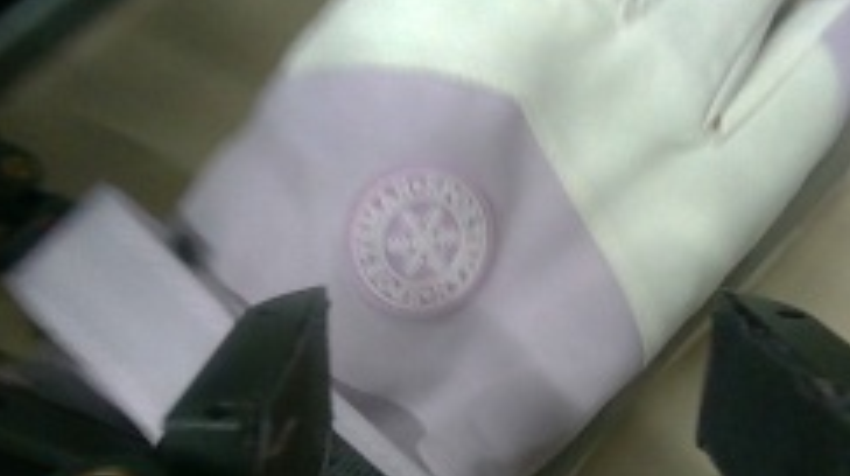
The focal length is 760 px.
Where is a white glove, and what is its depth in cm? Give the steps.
Pixel: (533, 138)
Edges: (264, 99), (614, 390)
Apparent span = √((614 - 264)² + (390 - 99)²) = 455 px
Real span ≈ 9.4 cm
Depth = focal length × real span / apparent span = 760 × 9.4 / 455 = 15.7 cm
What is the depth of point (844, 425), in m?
0.069
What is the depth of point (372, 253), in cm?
14.7
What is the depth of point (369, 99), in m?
0.153
